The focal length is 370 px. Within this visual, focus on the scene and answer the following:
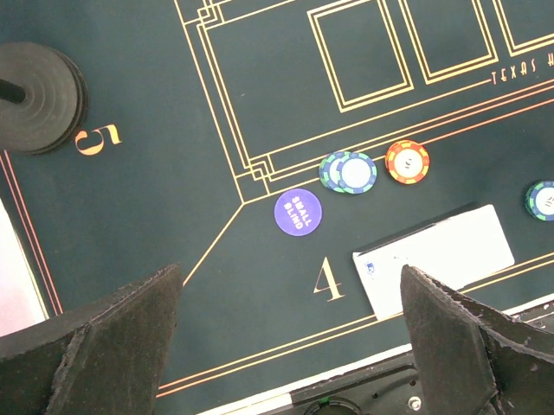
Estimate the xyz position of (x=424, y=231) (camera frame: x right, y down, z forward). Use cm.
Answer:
(14.3, 2.3, 34.9)

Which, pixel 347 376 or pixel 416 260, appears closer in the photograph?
pixel 416 260

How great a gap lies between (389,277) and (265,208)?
0.462ft

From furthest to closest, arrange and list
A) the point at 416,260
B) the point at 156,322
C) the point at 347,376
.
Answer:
1. the point at 347,376
2. the point at 416,260
3. the point at 156,322

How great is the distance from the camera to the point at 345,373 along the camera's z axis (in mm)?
374

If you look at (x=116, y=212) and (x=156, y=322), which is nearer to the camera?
(x=156, y=322)

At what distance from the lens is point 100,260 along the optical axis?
0.39 metres

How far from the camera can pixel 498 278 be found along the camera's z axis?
1.182 ft

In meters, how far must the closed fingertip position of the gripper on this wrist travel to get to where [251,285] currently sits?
0.24

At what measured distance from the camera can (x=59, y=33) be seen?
39.3 centimetres

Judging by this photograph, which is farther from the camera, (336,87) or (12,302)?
(12,302)

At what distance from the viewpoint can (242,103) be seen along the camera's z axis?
1.244ft

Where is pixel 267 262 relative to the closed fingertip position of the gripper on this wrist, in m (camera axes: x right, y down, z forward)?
(-0.015, 0.030, 0.231)

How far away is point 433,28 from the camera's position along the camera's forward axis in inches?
14.29

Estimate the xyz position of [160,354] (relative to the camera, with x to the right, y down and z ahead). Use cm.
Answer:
(-3.9, 5.0, 12.9)

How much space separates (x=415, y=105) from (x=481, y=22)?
110 millimetres

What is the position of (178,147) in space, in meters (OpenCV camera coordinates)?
(-0.098, -0.061, 0.385)

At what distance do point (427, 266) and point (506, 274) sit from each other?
92 mm

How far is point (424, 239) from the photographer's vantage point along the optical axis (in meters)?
0.35

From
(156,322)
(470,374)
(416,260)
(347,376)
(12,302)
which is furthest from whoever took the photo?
(12,302)

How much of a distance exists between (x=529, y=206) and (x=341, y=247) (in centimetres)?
19.3

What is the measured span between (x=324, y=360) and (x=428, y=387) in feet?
0.94

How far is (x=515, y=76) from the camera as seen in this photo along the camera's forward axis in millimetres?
357

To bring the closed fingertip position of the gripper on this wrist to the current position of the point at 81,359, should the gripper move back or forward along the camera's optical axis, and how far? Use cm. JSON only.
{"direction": "back", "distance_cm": 6.3}

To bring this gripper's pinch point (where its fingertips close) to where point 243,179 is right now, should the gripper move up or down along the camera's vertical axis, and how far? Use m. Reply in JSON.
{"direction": "up", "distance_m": 0.054}

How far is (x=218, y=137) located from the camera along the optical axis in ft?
1.25

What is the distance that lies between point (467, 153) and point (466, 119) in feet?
0.11
